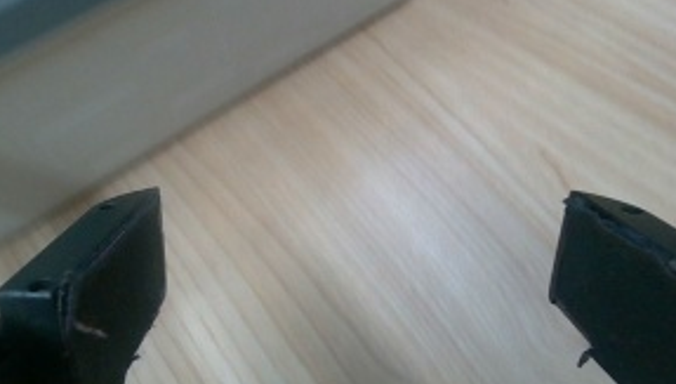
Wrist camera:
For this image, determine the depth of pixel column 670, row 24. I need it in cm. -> About 22.6 centimeters.
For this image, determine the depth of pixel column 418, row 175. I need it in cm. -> About 19.5 centimeters.
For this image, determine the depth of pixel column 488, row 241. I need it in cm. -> About 17.8 centimeters.
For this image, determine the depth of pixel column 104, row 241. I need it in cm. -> About 6.4 centimeters.
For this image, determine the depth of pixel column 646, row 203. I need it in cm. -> About 18.1 centimeters.
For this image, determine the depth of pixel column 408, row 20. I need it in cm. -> About 24.2 centimeters.
